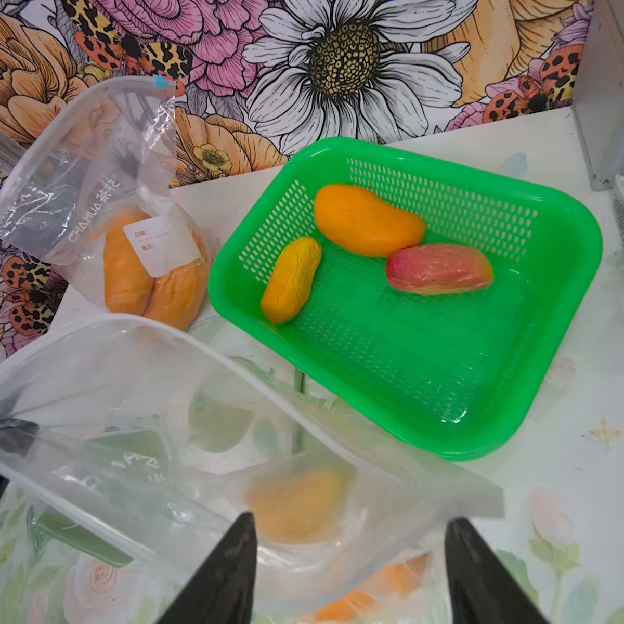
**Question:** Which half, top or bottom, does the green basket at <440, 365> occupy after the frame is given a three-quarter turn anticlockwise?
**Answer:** Bottom.

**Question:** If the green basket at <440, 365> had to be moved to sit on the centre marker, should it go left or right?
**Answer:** Left.

